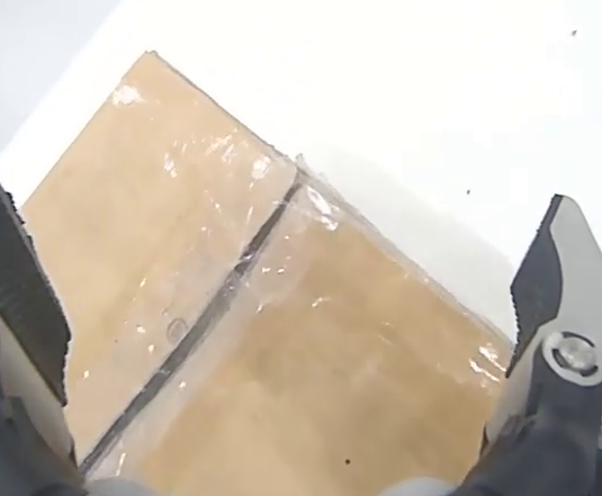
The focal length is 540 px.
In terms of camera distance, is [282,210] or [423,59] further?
[423,59]

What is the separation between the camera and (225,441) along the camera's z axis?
18.8 centimetres

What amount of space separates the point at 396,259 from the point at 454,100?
21.3 cm

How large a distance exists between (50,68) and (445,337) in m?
1.612

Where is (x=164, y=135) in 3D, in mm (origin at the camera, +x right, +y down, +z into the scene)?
(-61, -50, 235)

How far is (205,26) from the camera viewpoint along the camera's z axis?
1.522 feet

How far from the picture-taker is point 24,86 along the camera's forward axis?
1.501 m

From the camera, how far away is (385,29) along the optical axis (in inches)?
15.47

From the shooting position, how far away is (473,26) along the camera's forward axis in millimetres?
367

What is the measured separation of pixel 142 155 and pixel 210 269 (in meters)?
0.070

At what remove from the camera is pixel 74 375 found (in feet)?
0.730

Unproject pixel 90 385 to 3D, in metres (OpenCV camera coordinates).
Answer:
(-0.083, 0.054, 0.217)

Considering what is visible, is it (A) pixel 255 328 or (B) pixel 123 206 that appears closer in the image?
(A) pixel 255 328

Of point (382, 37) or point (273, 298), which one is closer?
point (273, 298)

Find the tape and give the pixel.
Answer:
(249,239)

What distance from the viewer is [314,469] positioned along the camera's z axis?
0.575 feet

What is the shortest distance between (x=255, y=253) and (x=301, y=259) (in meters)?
0.017

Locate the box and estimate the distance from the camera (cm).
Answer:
[136,206], 23.2 cm

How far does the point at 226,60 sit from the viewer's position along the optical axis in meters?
0.444
